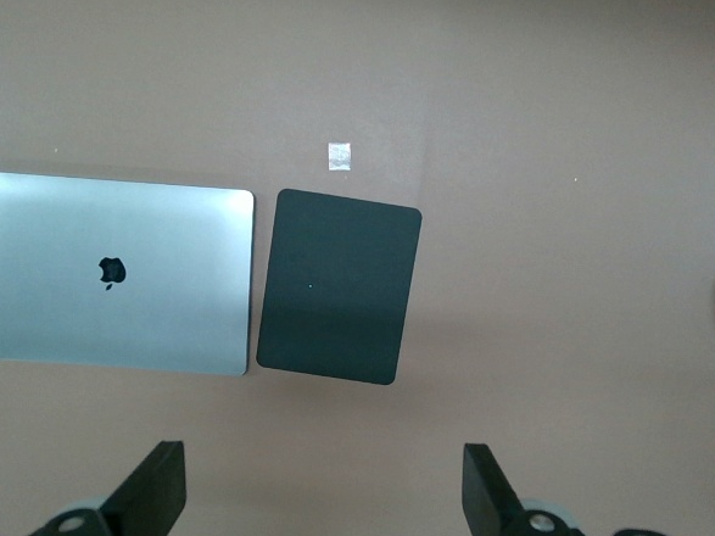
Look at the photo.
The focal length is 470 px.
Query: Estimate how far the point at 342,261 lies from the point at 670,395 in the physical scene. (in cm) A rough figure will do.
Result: 42cm
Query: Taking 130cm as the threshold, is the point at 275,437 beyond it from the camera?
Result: No
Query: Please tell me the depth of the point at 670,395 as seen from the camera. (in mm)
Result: 560mm
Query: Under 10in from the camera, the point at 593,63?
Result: No
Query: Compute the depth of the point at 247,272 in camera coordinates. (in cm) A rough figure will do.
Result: 53cm
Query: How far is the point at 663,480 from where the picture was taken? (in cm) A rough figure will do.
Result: 57cm
